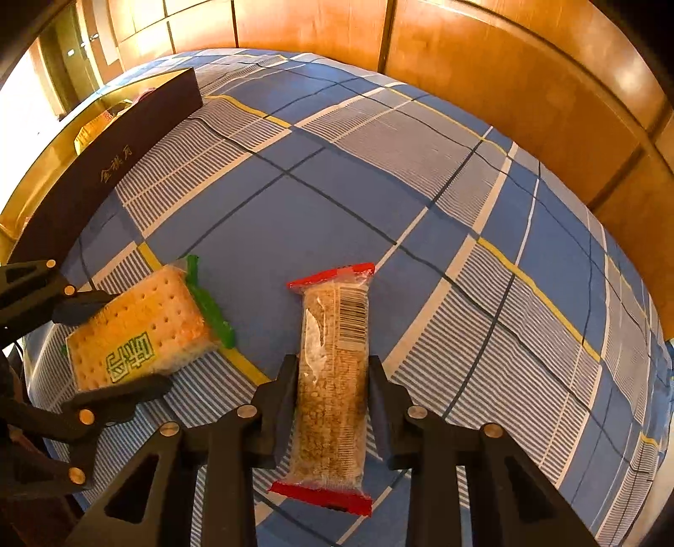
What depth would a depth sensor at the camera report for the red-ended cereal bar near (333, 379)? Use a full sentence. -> Relative to the camera, the red-ended cereal bar near (333, 379) sits at a depth of 9.6 centimetres.
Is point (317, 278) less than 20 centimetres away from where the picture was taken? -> Yes
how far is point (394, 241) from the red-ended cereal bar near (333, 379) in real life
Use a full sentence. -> The direct distance between the red-ended cereal bar near (333, 379) and point (394, 241) works out to 9.5 centimetres.
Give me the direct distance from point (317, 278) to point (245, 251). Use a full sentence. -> distance from point (317, 278) to point (245, 251) is roughly 4.9 centimetres
